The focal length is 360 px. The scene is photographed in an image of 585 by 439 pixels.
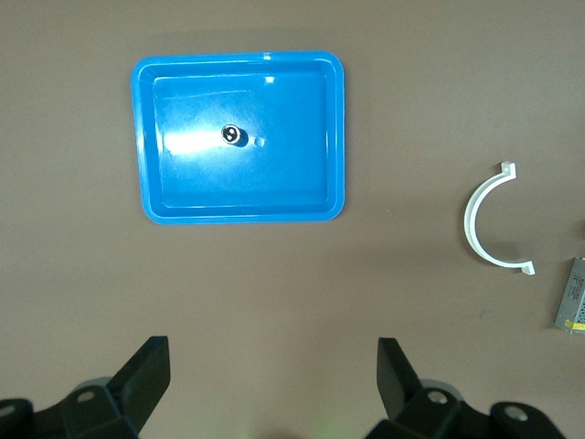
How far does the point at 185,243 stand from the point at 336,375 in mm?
371

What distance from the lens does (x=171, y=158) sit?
59.5cm

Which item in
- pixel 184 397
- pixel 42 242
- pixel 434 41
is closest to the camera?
pixel 434 41

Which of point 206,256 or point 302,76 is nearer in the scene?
point 302,76

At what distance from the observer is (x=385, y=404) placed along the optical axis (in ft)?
0.438

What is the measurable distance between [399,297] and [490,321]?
0.573 ft

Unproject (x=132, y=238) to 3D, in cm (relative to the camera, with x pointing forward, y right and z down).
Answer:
(62.0, -28.7, 2.6)

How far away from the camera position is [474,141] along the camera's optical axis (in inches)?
23.08

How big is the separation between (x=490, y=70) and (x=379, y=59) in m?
0.180

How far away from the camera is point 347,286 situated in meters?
0.632

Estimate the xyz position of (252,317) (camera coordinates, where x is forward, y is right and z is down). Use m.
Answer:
(0.644, -0.077, 0.171)

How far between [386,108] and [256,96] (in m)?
0.213

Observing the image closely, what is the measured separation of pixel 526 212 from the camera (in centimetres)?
60.6

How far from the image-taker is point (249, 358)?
0.658 m

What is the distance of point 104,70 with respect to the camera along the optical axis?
57.3cm

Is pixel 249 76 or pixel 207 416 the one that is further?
pixel 207 416

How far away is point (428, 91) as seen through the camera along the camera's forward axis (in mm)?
574

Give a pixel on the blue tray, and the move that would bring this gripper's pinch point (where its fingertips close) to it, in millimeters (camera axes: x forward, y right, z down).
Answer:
[242, 208], offset (439, -79, -87)
